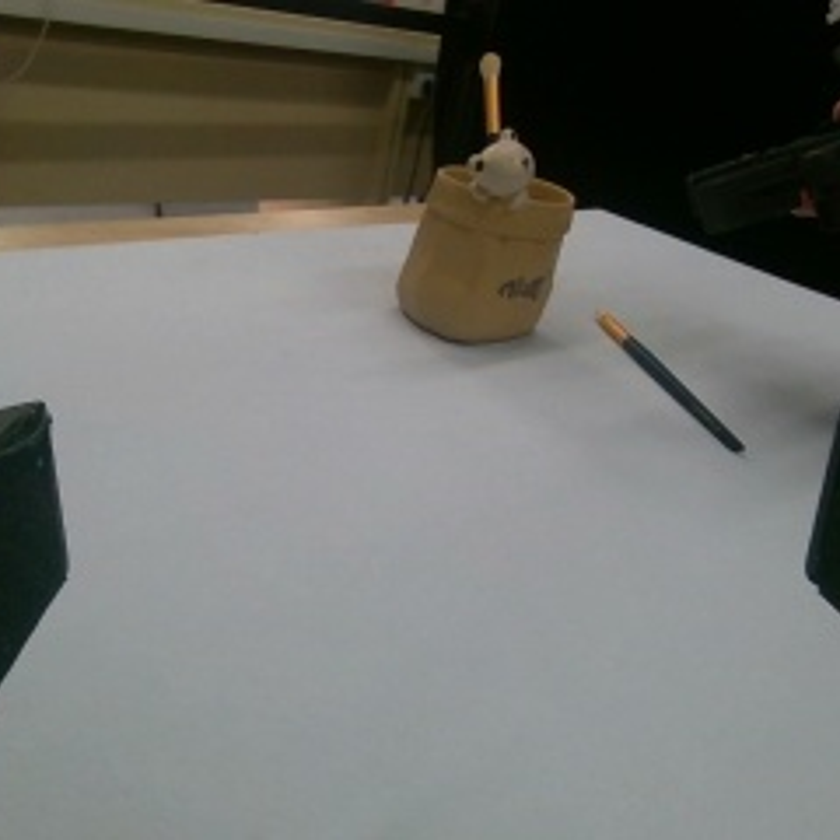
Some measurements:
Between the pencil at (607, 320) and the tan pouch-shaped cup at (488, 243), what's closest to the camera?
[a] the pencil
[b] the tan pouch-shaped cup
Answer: [b] the tan pouch-shaped cup
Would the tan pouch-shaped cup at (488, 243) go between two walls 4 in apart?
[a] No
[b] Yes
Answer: [b] Yes
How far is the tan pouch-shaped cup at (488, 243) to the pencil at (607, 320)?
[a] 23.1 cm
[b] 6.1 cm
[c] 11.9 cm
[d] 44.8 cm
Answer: [c] 11.9 cm
